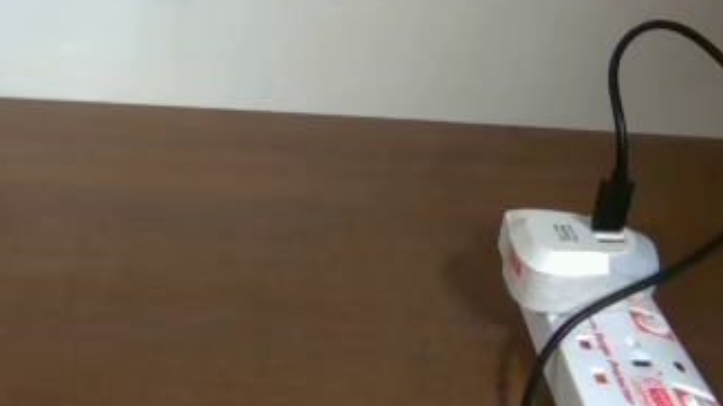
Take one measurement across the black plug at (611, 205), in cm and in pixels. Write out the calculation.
True size ~ 3.2 cm
Edges: (606, 230), (620, 167)
Size in the image = sqrt((620 - 606)**2 + (230 - 167)**2) = 65 px
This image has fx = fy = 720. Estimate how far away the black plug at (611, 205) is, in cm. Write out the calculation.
Depth = focal length * true size / size in the image = 720 * 3.2 / 65 = 35.4 cm
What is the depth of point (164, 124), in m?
0.602
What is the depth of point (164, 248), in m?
0.441
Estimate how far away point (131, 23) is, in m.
0.602
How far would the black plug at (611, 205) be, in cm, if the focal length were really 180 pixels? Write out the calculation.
Depth = focal length * true size / size in the image = 180 * 3.2 / 65 = 8.9 cm
